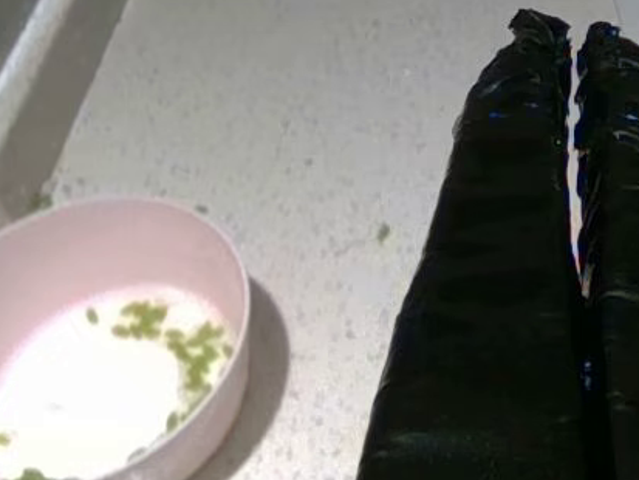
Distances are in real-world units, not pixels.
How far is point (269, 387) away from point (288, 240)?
It comes to 7.2 centimeters.
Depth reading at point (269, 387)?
Point (269, 387) sits about 39.2 centimeters away.
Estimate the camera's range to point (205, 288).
Its depth is about 42.1 centimeters.
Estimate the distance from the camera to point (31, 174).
That's 48.6 centimeters.
